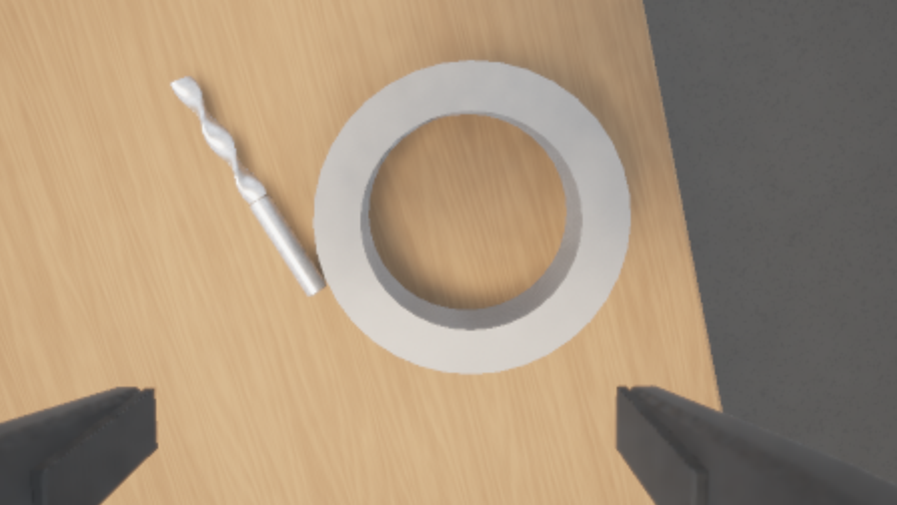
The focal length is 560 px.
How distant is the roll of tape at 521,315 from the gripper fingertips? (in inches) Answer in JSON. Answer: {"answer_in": 3.5}
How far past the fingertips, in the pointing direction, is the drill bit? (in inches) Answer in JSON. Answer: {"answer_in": 3.7}
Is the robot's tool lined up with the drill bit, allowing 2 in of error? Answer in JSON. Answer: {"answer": false}
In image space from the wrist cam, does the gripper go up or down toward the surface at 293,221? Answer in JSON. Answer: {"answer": "up"}
